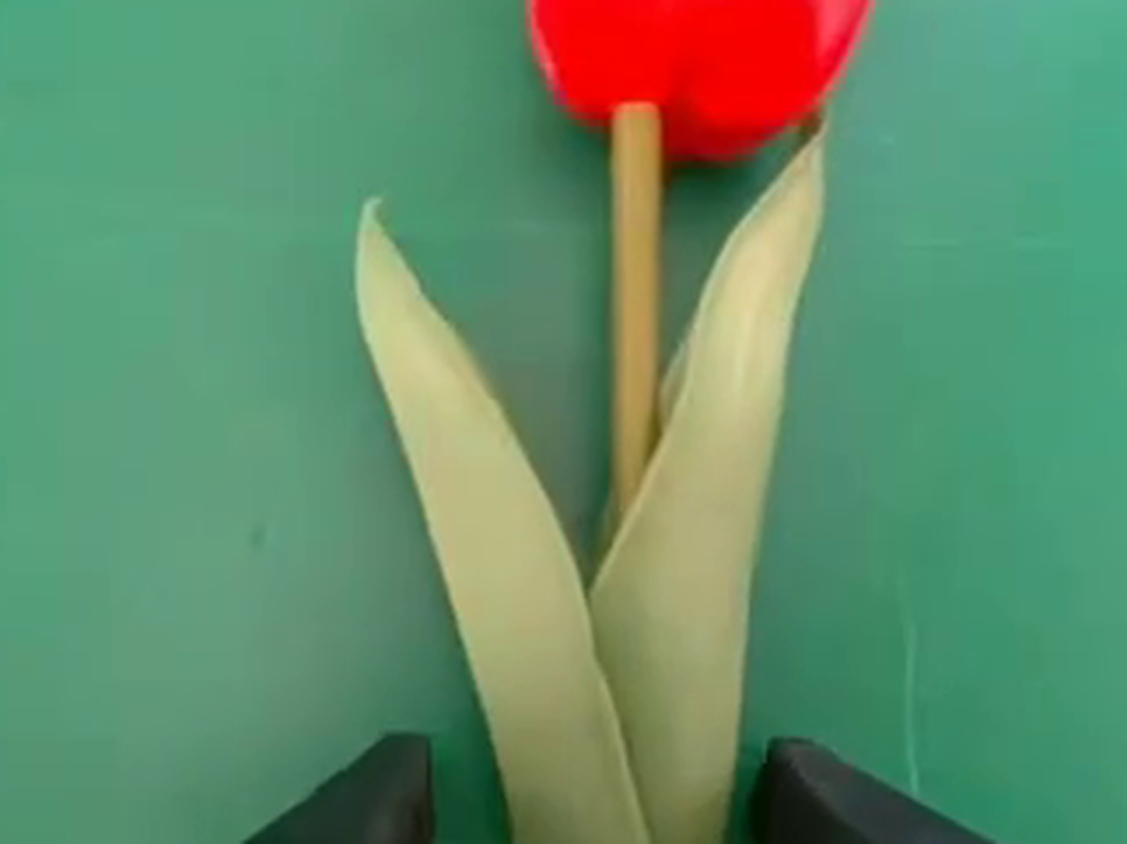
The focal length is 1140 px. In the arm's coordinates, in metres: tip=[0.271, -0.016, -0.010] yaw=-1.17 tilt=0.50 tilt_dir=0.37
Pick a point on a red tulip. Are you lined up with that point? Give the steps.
Red tulip: pixel (701, 29)
Spot straight below the gripper: (570, 791)
Offset right in the image ≈ 0.010 m
Offset up in the image ≈ 0.065 m
Image right, in the arm's axes = (cos(yaw), sin(yaw)) = (cos(-1.17), sin(-1.17)) = (0.390, -0.921)
Image up, in the arm's axes = (-sin(yaw), cos(yaw)) = (0.921, 0.390)
Move = offset right × image right + offset up × image up = 0.010 × (0.390, -0.921) + 0.065 × (0.921, 0.390) = (0.064, 0.016) m
New position = tip + move = (0.271, -0.016) + (0.064, 0.016) = (0.335, 0.000) m
Distance to move = √(0.064² + 0.016²) = 0.066 m
Lined up (within 0.02 m)? 0.066 ≥ 0.02, so no
